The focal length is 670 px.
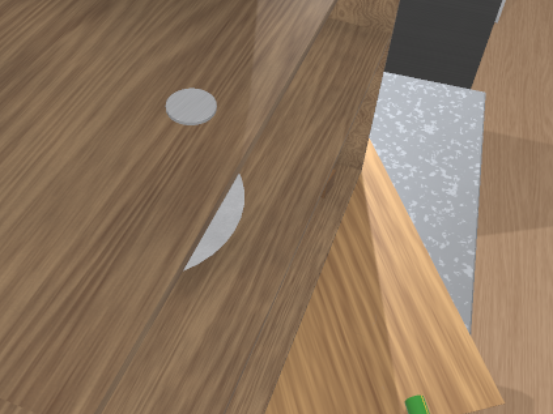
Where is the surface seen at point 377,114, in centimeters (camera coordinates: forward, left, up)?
(87.2, -13.3, 12.3)

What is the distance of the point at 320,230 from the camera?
73.5cm

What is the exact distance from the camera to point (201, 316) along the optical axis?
43.4 cm

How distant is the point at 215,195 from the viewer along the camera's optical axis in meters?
0.241

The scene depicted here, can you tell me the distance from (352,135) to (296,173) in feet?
0.843

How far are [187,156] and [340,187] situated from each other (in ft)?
1.759

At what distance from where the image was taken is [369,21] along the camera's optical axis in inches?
25.26

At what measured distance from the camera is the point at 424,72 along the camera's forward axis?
1.153 meters

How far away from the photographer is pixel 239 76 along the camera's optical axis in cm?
28.4

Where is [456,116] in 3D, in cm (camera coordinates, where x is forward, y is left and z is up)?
(87.7, -23.9, 12.0)

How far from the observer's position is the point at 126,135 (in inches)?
10.13

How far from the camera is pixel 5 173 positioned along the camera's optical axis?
0.242 metres
